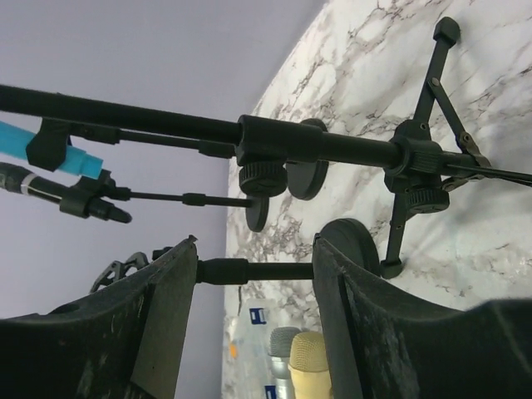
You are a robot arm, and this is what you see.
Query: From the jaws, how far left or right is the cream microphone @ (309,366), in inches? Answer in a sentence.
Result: The TCP must translate sideways to align with the cream microphone @ (309,366), by 1.9 in to the right.
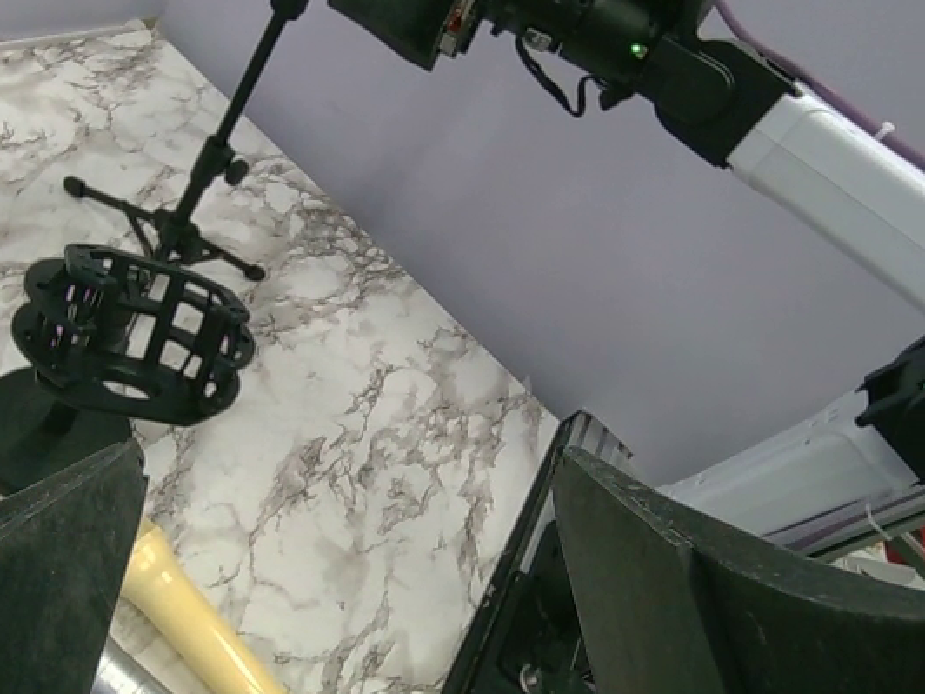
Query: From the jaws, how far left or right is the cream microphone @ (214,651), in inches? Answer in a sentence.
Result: The TCP must translate sideways to align with the cream microphone @ (214,651), by 3.8 in to the left.
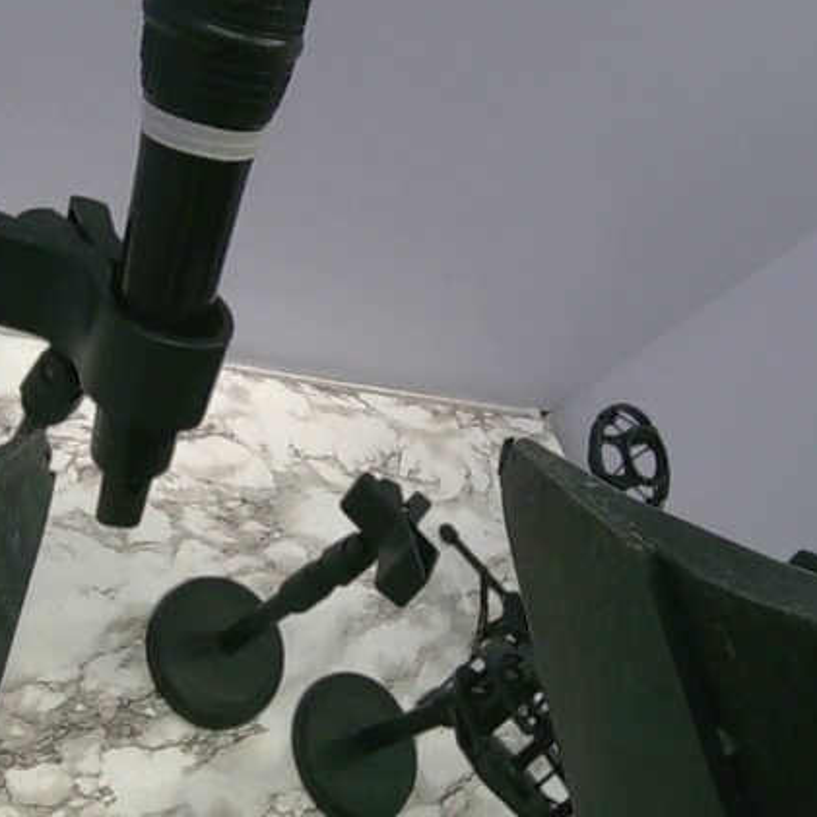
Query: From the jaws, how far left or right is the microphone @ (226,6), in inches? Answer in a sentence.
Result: The TCP must translate sideways to align with the microphone @ (226,6), by 0.5 in to the left.
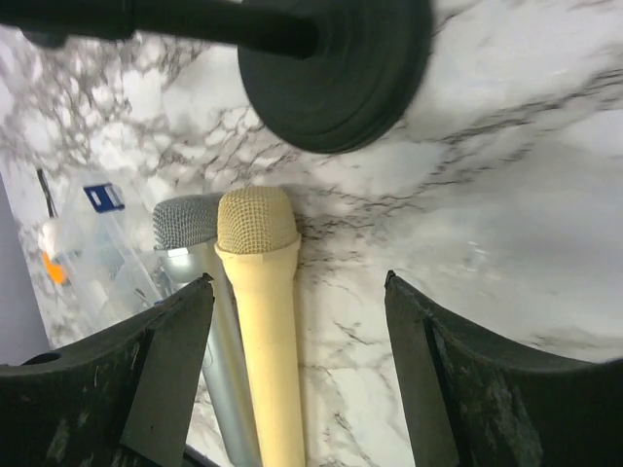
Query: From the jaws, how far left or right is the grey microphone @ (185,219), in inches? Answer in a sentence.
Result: The TCP must translate sideways to align with the grey microphone @ (185,219), by 3.0 in to the left.
